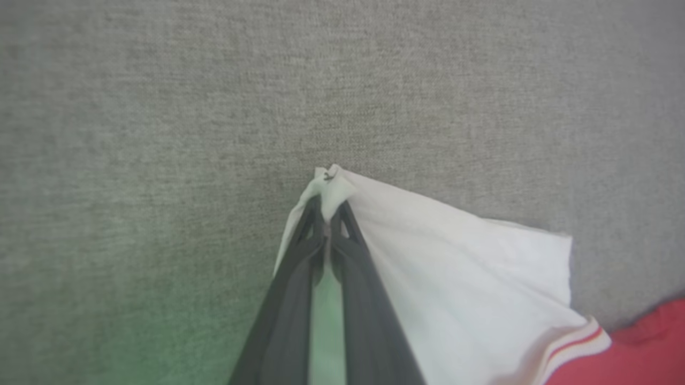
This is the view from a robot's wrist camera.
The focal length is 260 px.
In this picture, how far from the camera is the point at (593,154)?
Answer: about 12.3 cm
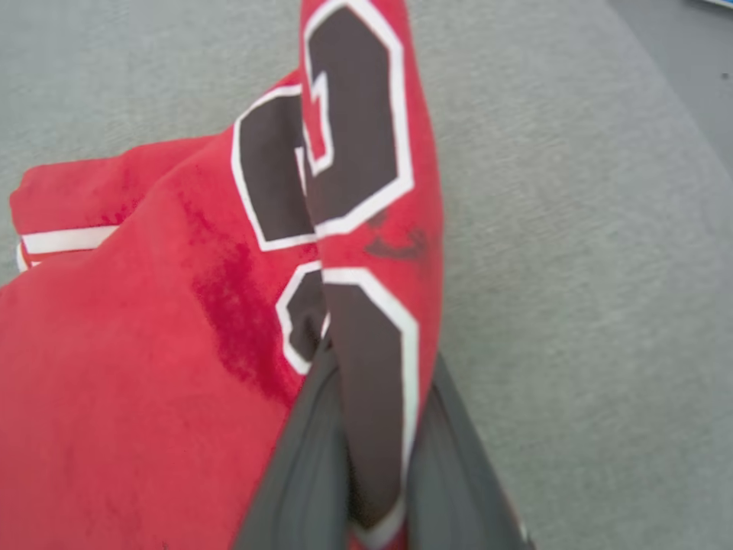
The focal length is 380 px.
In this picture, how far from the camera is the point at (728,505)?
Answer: about 12.6 cm
